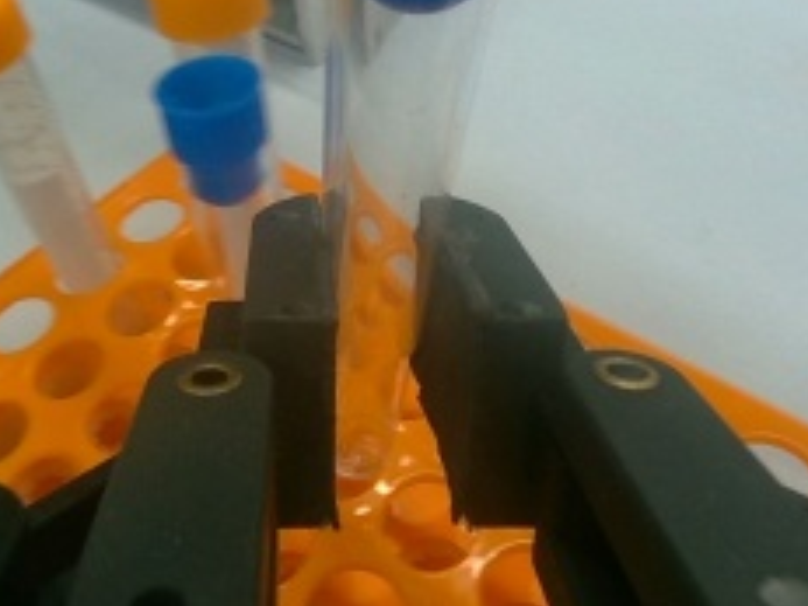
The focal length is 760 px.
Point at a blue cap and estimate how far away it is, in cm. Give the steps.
Pixel: (208, 92)
Opposite edges: (202, 57), (226, 206)
Apparent size = sqrt((226 - 202)^2 + (206 - 57)^2) = 151 px
Real size ≈ 2.3 cm
Depth = focal length * real size / apparent size = 760 * 2.3 / 151 = 11.6 cm
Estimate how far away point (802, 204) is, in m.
0.24
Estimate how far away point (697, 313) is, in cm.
22.1
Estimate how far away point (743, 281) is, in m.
0.23
